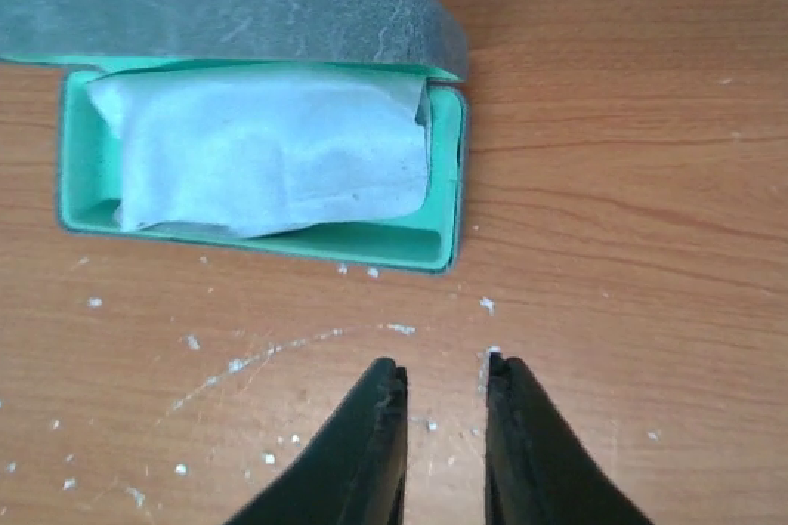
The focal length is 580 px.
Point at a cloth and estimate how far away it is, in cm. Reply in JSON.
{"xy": [246, 150], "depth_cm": 20.9}
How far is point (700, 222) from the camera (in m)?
0.201
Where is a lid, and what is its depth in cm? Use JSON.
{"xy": [111, 30], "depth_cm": 14.4}
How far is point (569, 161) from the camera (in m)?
0.208
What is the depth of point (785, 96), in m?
0.194
